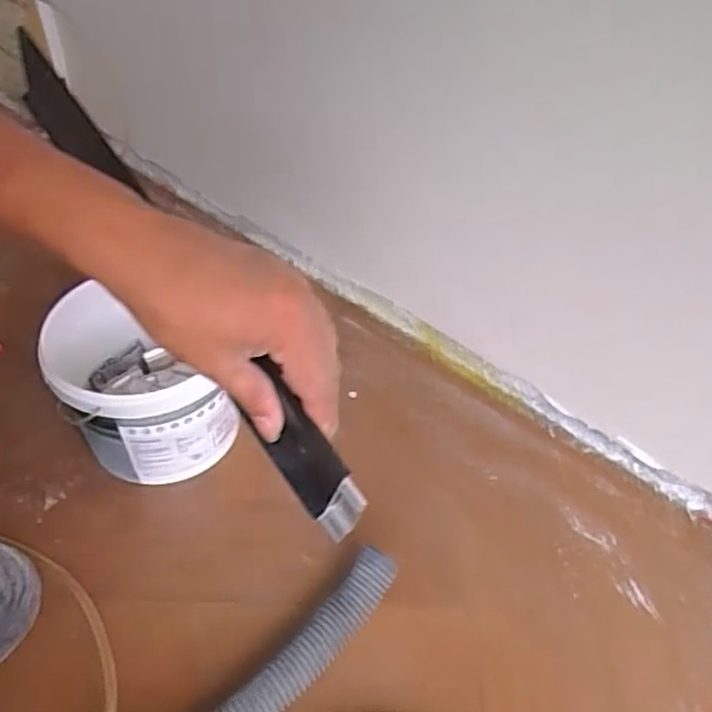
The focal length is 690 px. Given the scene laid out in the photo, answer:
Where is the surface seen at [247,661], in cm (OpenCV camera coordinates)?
(-9.7, 27.4, 61.8)

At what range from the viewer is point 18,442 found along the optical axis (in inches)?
29.81

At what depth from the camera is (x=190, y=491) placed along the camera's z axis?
0.72 meters

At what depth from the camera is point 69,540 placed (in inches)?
26.61

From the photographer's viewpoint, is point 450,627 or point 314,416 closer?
point 314,416

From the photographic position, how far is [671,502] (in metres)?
0.74

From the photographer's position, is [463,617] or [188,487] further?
[188,487]

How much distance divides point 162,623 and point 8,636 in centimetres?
12.8

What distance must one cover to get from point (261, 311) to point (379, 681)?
403 millimetres

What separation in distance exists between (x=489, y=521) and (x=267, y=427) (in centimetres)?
38.3

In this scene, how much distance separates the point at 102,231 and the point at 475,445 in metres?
0.53

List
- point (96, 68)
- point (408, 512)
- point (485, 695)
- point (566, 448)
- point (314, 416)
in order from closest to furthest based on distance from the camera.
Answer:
point (314, 416) < point (485, 695) < point (408, 512) < point (566, 448) < point (96, 68)

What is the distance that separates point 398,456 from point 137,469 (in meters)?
0.28

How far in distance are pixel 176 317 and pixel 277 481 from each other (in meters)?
0.42

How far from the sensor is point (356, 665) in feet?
1.99

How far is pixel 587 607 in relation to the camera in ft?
2.13

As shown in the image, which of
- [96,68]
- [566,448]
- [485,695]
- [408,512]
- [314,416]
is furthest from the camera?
[96,68]

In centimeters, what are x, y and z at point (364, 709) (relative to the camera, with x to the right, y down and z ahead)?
(0.7, 29.8, 58.1)

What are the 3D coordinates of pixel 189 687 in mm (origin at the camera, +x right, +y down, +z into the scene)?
(-146, 290, 603)

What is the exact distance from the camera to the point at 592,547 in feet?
2.27

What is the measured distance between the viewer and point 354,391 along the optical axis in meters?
0.82

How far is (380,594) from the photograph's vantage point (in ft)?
2.03
